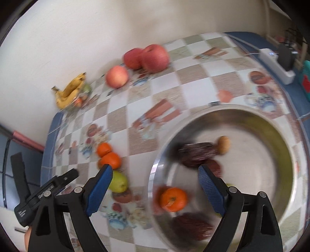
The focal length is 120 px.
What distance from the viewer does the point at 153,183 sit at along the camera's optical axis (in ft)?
0.546

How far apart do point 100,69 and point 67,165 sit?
41.4cm

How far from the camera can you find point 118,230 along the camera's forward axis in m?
0.176

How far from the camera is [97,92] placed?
1.350ft

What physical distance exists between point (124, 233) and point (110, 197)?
3.28 inches

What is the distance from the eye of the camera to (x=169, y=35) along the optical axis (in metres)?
0.321

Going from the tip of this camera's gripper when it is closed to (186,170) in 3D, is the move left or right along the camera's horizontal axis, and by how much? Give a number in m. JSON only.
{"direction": "right", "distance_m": 0.050}

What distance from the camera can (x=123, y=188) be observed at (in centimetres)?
18.7

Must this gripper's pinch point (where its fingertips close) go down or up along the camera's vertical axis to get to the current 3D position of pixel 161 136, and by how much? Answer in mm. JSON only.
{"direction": "up", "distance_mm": 31}

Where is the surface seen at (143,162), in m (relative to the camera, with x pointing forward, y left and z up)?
(0.217, 0.020, -0.054)

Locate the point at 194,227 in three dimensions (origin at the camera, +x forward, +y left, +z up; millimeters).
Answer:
(114, -53, -124)

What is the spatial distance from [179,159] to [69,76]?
0.581 metres

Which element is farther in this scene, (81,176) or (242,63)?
(81,176)

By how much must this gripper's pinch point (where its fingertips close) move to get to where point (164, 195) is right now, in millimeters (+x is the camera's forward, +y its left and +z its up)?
(24, -13, -52)

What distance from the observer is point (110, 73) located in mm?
300

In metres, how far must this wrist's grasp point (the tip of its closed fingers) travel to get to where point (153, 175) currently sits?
0.048

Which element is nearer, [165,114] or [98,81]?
[165,114]

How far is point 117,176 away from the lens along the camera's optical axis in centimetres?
18.9

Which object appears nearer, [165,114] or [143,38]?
[165,114]

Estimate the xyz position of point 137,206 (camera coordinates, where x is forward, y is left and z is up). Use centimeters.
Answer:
(18.5, 2.9, -13.4)

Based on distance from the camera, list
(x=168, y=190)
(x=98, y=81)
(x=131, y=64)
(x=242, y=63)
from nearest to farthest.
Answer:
1. (x=168, y=190)
2. (x=242, y=63)
3. (x=131, y=64)
4. (x=98, y=81)

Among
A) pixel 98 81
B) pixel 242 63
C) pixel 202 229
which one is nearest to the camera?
pixel 202 229

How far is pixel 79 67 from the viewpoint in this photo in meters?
0.393

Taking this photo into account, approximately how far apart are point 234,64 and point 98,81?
507 millimetres

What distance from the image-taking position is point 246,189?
12.5 cm

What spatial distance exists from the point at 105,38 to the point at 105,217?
0.553 metres

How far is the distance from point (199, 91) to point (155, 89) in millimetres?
102
